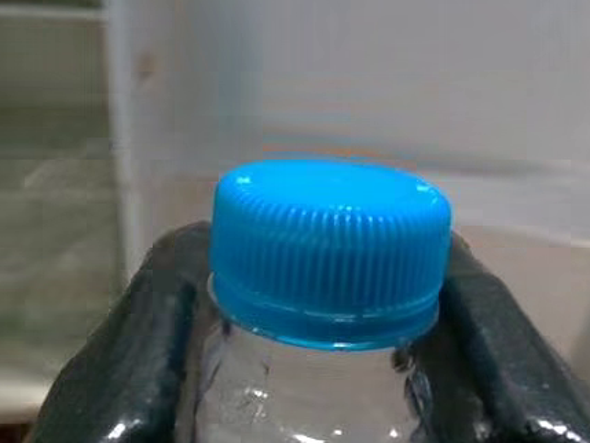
1. The point at (182, 290) — depth?
1) 1 inch 2) 3 inches
2
2. Could you tell me how far apart the point at (469, 354) and the point at (266, 279) really are?
1) 1 inch 2) 2 inches
1
3. The point at (132, 373) from the point at (329, 310), distance?
1 inch
4. What's the depth of the point at (217, 304) in this frame?
1) 6 inches 2) 3 inches 3) 4 inches 4) 2 inches
2
5. Is the camera more than 1 inch away from the blue cap seen at (330, 248)?
1) No 2) Yes
2
